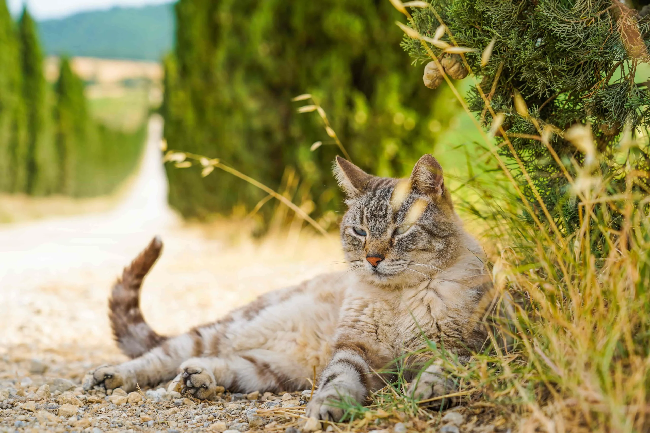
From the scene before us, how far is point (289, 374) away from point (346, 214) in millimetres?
928

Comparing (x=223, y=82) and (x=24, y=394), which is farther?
(x=223, y=82)

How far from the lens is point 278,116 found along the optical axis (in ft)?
22.9

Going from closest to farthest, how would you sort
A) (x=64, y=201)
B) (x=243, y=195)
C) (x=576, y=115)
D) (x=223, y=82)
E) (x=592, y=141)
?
(x=592, y=141) < (x=576, y=115) < (x=223, y=82) < (x=243, y=195) < (x=64, y=201)

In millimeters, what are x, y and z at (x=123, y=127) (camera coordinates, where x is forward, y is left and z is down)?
(33625, 13165, -5814)

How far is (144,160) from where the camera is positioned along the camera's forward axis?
3950 centimetres

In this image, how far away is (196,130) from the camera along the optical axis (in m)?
13.4

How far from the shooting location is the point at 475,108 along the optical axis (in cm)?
241

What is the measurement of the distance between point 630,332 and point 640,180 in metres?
0.81

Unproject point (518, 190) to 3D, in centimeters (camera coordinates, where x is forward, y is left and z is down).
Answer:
(193, -72, -10)

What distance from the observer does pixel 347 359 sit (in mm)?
2217

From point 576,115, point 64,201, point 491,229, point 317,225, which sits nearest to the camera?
point 576,115

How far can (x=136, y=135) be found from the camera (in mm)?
36688

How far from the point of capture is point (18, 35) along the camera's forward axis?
725 inches

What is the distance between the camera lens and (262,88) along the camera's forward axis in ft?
22.7

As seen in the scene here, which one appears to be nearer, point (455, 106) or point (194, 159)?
point (455, 106)

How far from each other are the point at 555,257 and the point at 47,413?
2.19m

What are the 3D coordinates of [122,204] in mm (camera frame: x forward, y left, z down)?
(27078, 10682, -615)

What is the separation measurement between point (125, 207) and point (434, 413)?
25606 mm

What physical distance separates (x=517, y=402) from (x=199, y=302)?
3986 mm

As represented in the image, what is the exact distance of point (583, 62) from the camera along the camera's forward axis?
214cm

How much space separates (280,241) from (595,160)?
18.2 ft

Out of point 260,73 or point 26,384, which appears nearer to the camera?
point 26,384
